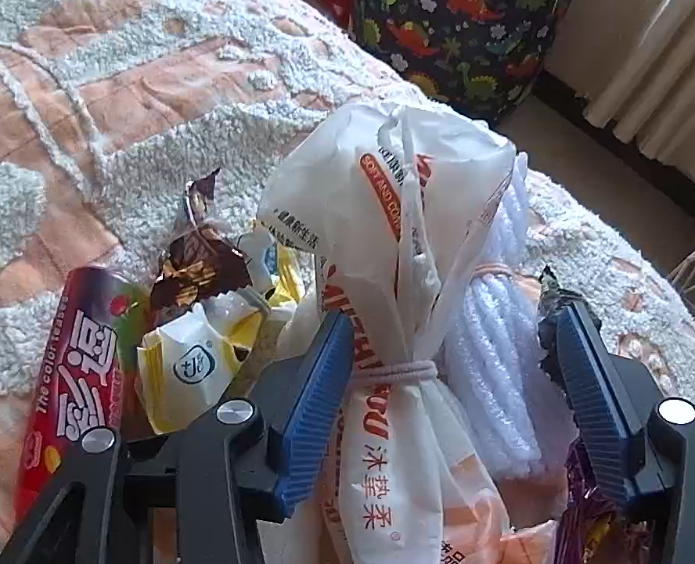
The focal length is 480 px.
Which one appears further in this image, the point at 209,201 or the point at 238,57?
the point at 238,57

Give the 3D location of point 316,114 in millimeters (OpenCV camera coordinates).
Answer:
(-18, -85, 239)

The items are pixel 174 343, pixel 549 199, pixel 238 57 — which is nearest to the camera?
pixel 174 343

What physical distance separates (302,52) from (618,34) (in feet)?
3.829

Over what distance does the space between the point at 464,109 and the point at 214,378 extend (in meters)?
1.105

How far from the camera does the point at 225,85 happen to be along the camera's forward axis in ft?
0.752

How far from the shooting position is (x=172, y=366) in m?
0.112

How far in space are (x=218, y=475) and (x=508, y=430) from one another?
100 millimetres

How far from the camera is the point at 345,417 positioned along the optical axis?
128 mm

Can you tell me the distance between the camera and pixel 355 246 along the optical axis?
0.132m

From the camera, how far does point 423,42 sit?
982mm

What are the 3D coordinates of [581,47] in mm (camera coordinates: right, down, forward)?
(635, -646, 1104)

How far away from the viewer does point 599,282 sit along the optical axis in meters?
0.245

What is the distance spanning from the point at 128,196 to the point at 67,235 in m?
0.033

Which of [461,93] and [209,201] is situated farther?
[461,93]

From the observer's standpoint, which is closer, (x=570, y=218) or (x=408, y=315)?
(x=408, y=315)

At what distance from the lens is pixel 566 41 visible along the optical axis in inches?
44.20

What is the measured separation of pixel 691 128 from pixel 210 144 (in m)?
1.278

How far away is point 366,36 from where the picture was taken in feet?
3.577

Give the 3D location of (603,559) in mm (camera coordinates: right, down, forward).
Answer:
(95, 120, 154)

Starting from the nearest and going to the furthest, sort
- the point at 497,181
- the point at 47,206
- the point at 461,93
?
the point at 497,181, the point at 47,206, the point at 461,93

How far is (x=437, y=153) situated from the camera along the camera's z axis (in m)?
0.147

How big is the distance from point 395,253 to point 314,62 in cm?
18.4
